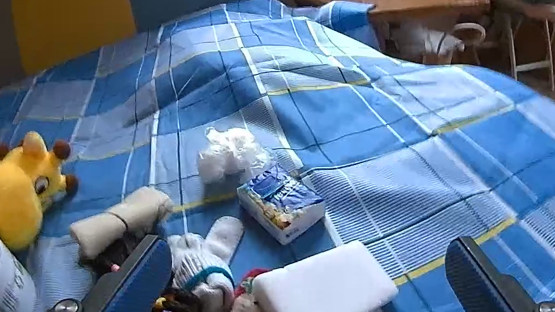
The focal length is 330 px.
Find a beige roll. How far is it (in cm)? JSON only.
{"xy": [119, 221], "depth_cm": 24.4}
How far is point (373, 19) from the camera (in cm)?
79.0
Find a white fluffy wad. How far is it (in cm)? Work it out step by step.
Pixel: (231, 153)
Edge pixels: (198, 157), (268, 152)
Apparent size = √((268 − 198)² + (157 − 152)²) = 70 px
Real size ≈ 7.5 cm
Distance from the camera = focal length × real size / apparent size = 330 × 7.5 / 70 = 35.4 cm
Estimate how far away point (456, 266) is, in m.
0.098
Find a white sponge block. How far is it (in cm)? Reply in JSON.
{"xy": [326, 293], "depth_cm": 20.3}
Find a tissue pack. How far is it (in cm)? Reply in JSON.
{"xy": [279, 202], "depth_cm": 29.7}
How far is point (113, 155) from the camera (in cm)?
42.3
